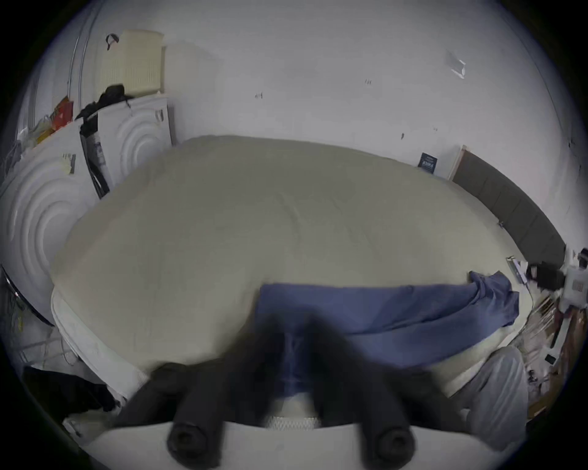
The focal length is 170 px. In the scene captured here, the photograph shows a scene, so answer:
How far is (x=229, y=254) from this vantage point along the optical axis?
0.919 feet

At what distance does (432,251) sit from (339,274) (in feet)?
0.926

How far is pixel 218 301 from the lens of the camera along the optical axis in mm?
220

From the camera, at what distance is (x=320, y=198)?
1.424ft

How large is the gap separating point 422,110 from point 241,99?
3.912 ft

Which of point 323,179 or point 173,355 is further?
point 323,179

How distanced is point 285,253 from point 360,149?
1052 millimetres

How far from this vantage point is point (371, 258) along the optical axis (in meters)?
0.308

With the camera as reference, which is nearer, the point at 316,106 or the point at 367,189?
the point at 367,189

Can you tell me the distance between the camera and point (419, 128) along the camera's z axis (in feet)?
2.798

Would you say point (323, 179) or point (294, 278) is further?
point (323, 179)

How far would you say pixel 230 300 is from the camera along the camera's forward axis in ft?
0.733

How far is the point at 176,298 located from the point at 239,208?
22.9 cm

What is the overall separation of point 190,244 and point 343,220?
322 millimetres

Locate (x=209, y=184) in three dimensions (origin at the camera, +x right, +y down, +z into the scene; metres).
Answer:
(-0.241, -0.145, 0.438)

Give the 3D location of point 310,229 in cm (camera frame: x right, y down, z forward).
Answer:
(3.3, -1.3, 34.7)

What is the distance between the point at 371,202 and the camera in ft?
1.506

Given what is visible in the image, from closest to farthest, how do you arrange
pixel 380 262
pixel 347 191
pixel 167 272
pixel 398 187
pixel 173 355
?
pixel 173 355, pixel 167 272, pixel 380 262, pixel 347 191, pixel 398 187

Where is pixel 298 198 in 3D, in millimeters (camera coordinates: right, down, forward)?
(10, -92, 423)

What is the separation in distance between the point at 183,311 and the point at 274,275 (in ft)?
0.488

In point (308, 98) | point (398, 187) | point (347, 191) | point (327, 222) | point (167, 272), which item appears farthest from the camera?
point (308, 98)

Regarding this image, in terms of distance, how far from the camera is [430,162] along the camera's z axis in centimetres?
100.1

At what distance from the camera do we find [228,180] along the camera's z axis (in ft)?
1.523
